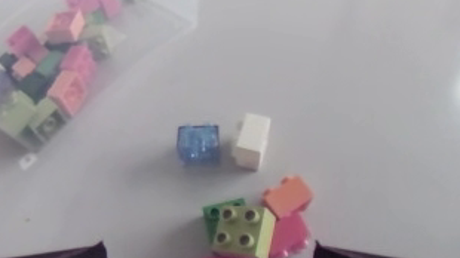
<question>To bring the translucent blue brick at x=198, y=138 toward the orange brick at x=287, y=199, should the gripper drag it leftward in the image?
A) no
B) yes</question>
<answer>A</answer>
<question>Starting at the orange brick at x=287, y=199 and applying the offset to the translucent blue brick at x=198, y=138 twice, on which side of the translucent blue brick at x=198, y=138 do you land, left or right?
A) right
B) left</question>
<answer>B</answer>
